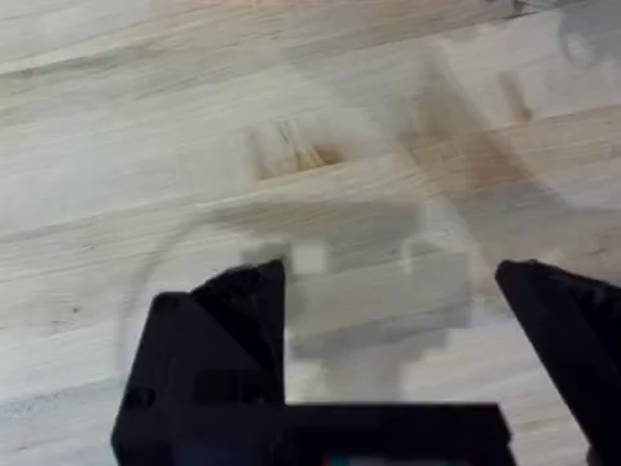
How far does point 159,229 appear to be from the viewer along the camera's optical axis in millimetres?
397

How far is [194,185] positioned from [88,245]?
4.12 inches

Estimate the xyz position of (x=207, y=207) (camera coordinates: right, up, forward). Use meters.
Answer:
(-0.088, 0.022, 0.399)

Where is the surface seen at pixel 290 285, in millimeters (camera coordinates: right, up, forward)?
(-17, -45, 399)

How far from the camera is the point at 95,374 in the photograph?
15.45 inches

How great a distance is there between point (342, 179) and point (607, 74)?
0.790ft

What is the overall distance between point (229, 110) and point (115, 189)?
0.119 metres

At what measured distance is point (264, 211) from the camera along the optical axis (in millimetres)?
401

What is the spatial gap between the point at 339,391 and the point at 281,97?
255mm

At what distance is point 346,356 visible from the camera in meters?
0.400

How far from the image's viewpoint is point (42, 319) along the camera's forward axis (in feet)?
1.285

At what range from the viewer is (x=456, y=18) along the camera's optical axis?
0.411 metres

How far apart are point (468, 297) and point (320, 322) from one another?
127 millimetres

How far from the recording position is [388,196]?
1.328ft

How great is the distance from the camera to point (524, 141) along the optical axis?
0.409 metres

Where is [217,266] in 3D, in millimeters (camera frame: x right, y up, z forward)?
(-79, -28, 398)

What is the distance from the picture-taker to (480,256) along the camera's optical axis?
1.333 feet

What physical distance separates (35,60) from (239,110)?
0.183 m
